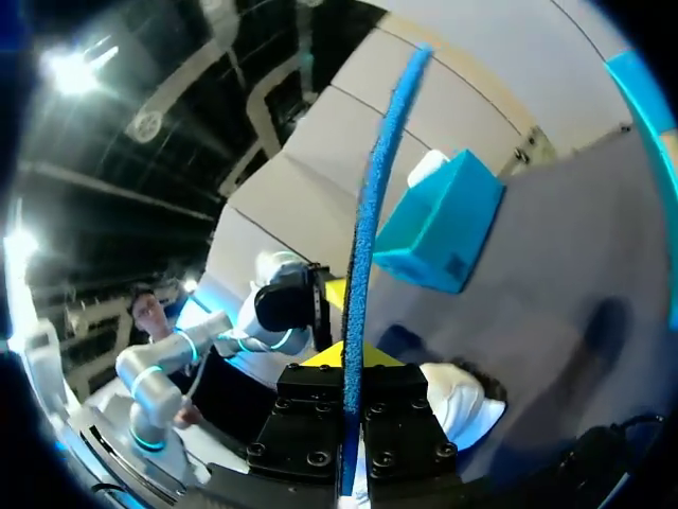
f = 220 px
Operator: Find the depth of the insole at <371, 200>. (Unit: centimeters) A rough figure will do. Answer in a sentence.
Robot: The camera sees the insole at <371, 200> at a depth of 7 centimeters.
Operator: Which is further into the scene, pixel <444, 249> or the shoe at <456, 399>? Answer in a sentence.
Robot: As for pixel <444, 249> and the shoe at <456, 399>, the farther away is pixel <444, 249>.
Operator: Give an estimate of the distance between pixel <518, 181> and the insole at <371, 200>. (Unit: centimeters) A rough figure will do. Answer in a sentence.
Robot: The vector from pixel <518, 181> to the insole at <371, 200> has a length of 53 centimeters.
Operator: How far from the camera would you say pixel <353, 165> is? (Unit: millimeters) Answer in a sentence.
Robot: From the lens, pixel <353, 165> is about 1859 millimeters away.
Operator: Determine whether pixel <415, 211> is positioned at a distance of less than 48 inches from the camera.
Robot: Yes
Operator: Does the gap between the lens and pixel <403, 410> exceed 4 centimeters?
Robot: Yes
